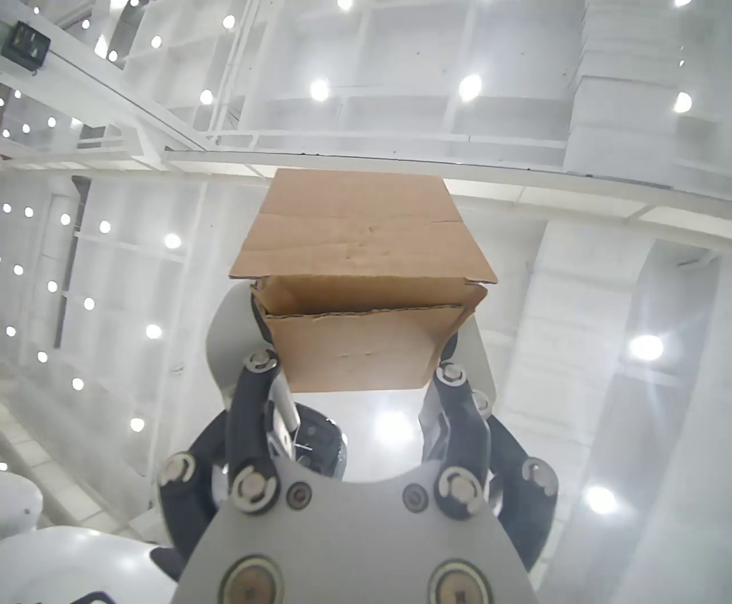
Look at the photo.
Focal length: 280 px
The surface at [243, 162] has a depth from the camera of 645.1 cm.
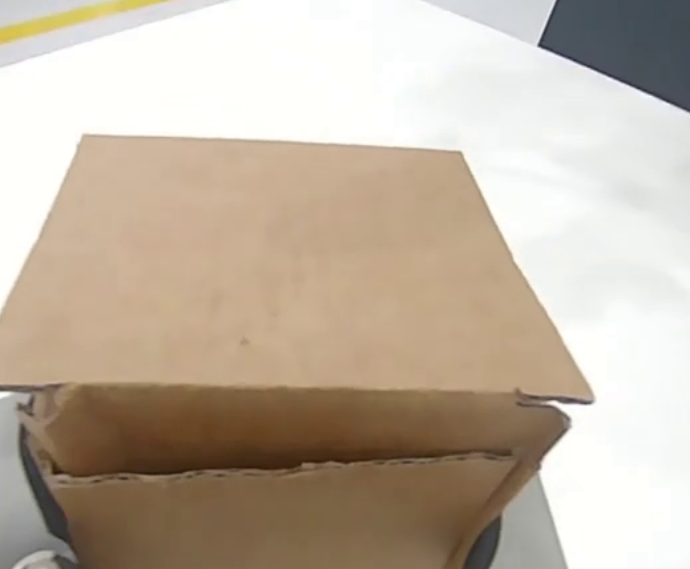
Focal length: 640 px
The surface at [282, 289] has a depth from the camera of 11.2 cm.
